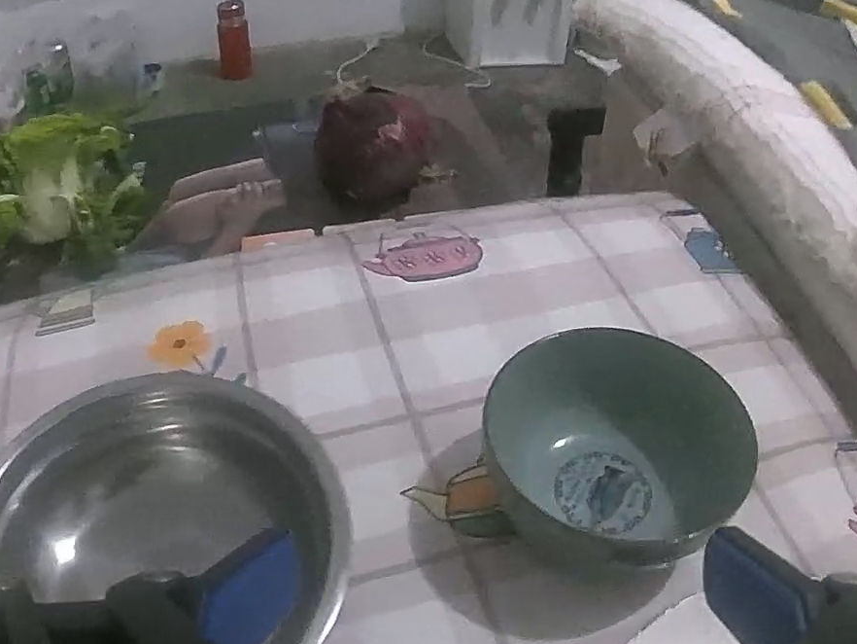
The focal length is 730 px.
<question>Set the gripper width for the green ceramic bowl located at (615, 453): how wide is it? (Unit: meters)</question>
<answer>0.116m</answer>
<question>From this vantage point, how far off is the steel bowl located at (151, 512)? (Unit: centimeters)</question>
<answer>29.3cm</answer>
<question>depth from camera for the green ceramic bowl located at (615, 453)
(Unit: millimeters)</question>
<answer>347mm</answer>
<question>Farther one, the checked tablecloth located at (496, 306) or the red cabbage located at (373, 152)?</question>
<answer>The red cabbage</answer>
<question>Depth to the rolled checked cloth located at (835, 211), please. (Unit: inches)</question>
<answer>16.9in</answer>
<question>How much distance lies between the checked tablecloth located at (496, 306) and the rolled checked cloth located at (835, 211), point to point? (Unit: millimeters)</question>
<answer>229mm</answer>
